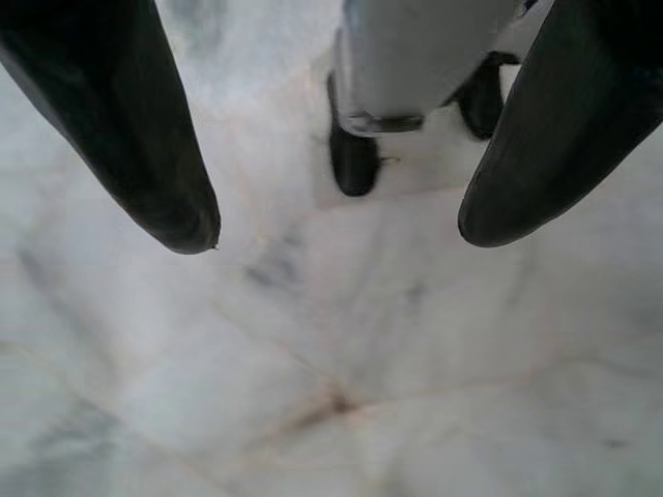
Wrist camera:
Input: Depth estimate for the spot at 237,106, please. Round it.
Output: ~61 cm.
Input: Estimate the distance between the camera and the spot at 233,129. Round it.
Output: ~61 cm.
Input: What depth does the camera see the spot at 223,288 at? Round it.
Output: ~62 cm.
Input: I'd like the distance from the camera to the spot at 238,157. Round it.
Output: ~61 cm.
